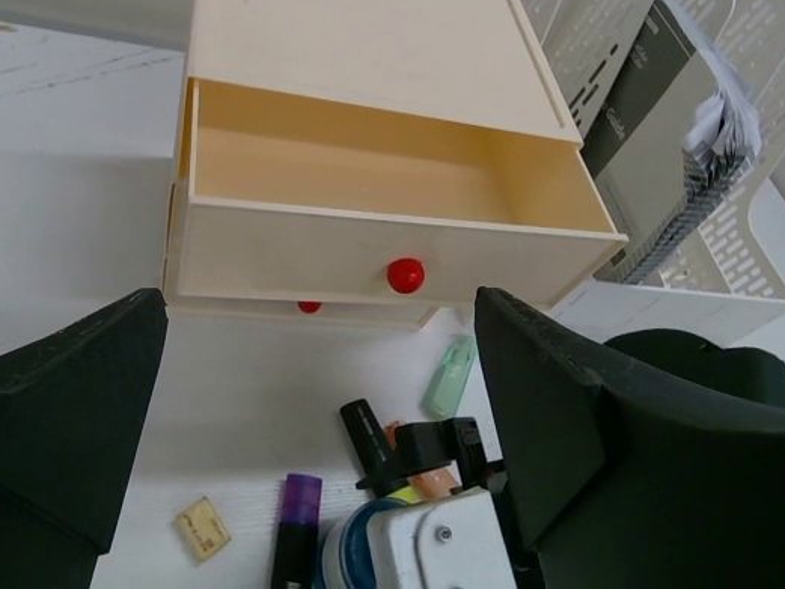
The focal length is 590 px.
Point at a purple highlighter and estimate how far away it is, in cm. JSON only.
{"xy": [296, 547], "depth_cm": 38.1}
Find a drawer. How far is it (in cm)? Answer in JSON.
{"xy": [419, 204], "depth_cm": 37.7}
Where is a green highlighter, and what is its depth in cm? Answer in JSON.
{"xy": [443, 396], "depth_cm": 48.5}
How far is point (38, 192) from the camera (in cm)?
49.9
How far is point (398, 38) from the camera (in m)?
0.355
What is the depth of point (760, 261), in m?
0.605
